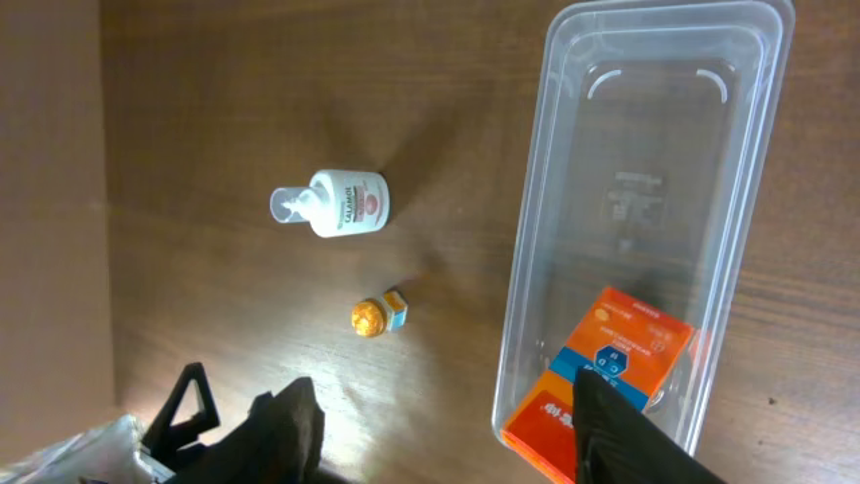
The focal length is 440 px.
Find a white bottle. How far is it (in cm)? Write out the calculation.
Pixel: (344, 202)
Opposite edges: (329, 170), (329, 235)
Span in pixels = 235 - 170 = 65 px
Real span ≈ 6.1 cm
Distance = focal length × real span / span in pixels = 440 × 6.1 / 65 = 41.3 cm
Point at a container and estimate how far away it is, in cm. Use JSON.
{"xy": [661, 78], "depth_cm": 34.6}
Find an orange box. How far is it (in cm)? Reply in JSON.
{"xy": [628, 340], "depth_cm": 30.6}
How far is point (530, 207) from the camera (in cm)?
31.0
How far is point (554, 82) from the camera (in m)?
0.301
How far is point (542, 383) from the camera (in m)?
0.308
